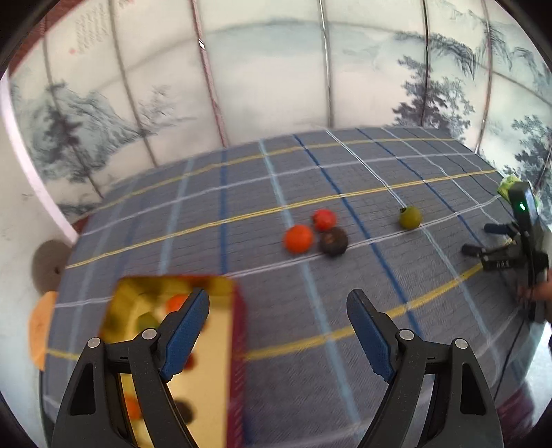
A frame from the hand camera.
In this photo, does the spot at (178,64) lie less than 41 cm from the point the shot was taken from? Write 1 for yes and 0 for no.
0

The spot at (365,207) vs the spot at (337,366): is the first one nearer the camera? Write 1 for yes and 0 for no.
0

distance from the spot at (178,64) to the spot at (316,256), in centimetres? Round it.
Approx. 92 cm

